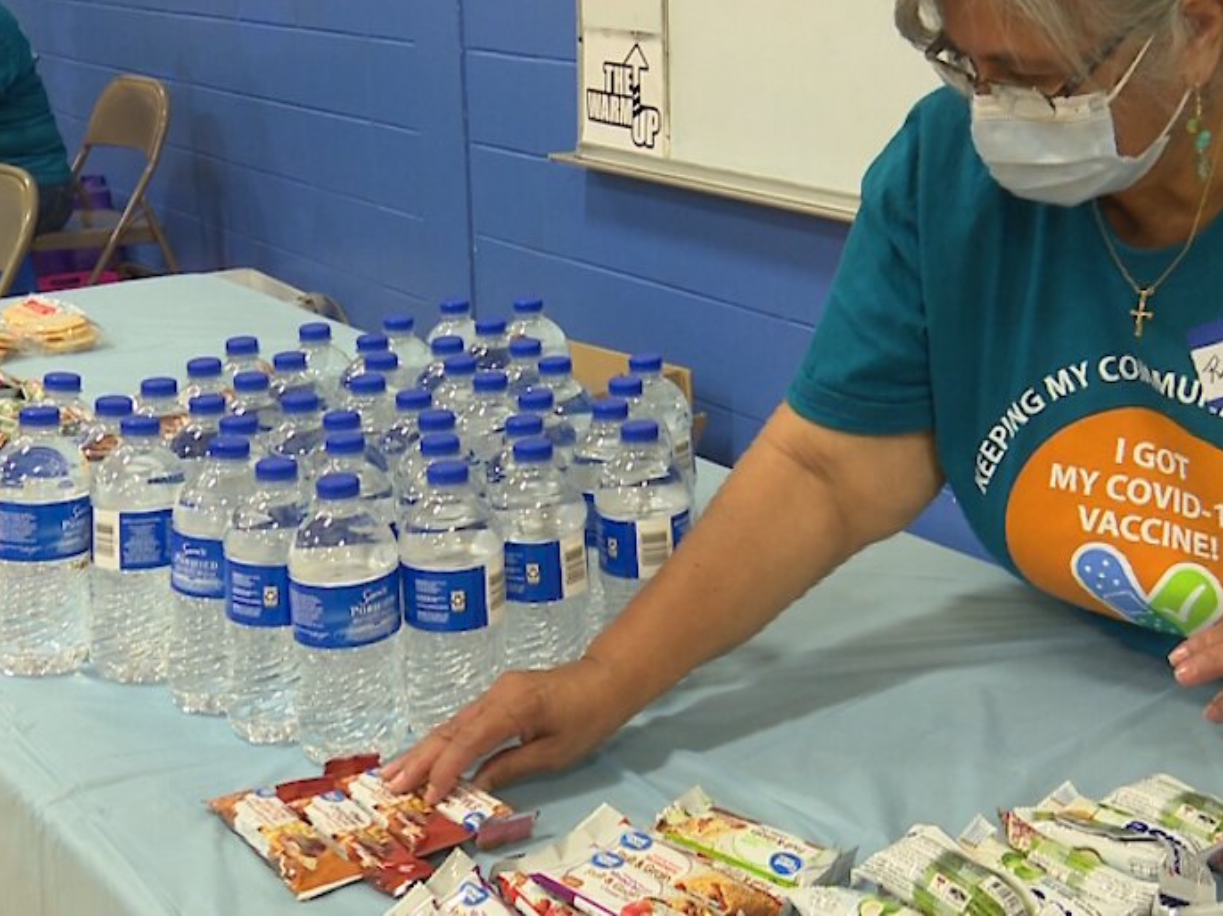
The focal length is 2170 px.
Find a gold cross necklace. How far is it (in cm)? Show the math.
Pixel: (1173, 261)
Edges: (1131, 337), (1206, 134)
Span in pixels = √((1206 - 1131)² + (337 - 134)²) = 216 px
True span ≈ 15.9 cm
Depth = focal length × true span / span in pixels = 2170 × 15.9 / 216 = 159.7 cm
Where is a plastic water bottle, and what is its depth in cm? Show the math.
Pixel: (346, 626)
Edges: (341, 474), (350, 752)
Span in pixels = √((350 - 341)² + (752 - 474)²) = 278 px
True span ≈ 20.5 cm
Depth = focal length × true span / span in pixels = 2170 × 20.5 / 278 = 160.0 cm
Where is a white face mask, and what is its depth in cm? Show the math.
Pixel: (1059, 143)
Edges: (974, 141), (1168, 143)
Span in pixels = √((1168 - 974)² + (143 - 141)²) = 194 px
True span ≈ 13.7 cm
Depth = focal length × true span / span in pixels = 2170 × 13.7 / 194 = 153.2 cm
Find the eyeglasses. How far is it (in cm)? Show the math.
Pixel: (976, 81)
Edges: (933, 70), (1122, 47)
Span in pixels = √((1122 - 933)² + (70 - 47)²) = 190 px
True span ≈ 13.7 cm
Depth = focal length × true span / span in pixels = 2170 × 13.7 / 190 = 156.5 cm
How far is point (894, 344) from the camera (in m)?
1.698
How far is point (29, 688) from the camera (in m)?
1.705
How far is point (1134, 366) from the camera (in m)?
1.602
